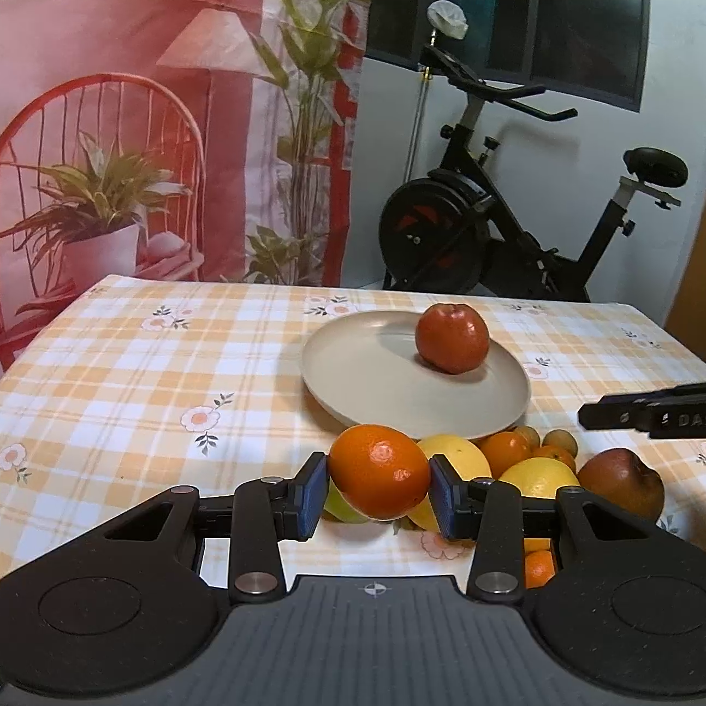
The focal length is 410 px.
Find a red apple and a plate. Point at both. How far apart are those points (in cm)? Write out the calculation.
Red apple: at (452, 337), depth ≈ 35.4 cm
Plate: at (372, 379), depth ≈ 35.5 cm
Gap across the image ≈ 7.9 cm
Depth gap = 35.5 - 35.4 = 0.1 cm
Distance = √(gap across the image² + depth gap²) = √(7.9² + 0.1²) = 7.9 cm
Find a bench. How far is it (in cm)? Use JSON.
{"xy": [112, 379], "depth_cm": 31.3}
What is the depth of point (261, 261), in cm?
86.8
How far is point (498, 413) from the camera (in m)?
0.324
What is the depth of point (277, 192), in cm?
82.1
